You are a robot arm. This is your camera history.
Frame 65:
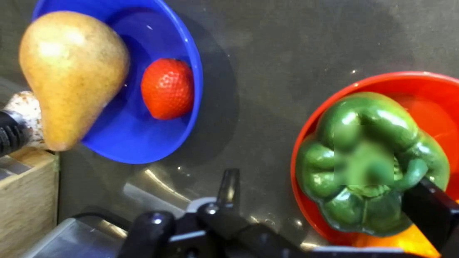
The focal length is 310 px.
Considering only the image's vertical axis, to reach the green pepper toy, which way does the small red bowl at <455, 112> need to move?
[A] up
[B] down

B

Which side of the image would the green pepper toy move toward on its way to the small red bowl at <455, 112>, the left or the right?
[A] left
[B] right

B

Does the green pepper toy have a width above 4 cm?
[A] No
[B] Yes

B

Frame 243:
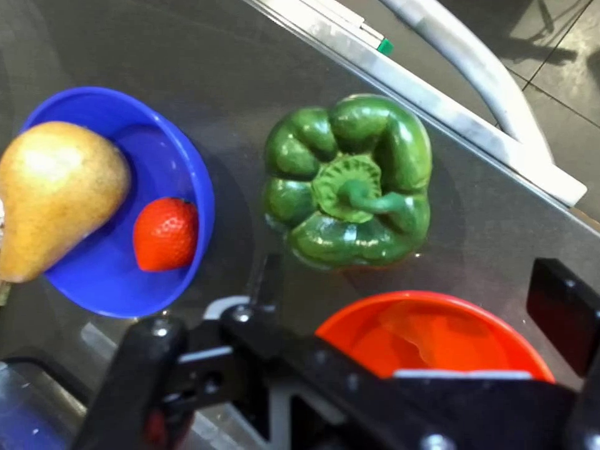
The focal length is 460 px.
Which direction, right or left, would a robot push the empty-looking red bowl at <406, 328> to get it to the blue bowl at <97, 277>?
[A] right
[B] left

B

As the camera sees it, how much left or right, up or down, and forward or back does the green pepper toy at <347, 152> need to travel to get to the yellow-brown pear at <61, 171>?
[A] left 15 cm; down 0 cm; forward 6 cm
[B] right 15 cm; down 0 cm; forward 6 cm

A

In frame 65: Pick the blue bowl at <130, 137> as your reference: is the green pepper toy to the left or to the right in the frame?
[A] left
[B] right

B

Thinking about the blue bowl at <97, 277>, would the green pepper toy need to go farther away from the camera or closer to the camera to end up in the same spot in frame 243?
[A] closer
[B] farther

B

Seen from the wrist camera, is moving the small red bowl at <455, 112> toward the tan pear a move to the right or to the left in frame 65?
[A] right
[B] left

B

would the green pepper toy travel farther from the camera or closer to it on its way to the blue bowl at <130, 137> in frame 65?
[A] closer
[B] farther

B

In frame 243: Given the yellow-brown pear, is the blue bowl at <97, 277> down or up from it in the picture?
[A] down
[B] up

A

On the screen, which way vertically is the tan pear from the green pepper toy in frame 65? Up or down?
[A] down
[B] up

B

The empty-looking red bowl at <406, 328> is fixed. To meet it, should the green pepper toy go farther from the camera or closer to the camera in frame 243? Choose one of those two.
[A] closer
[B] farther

B

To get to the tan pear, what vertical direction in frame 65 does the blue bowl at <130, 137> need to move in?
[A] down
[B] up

B

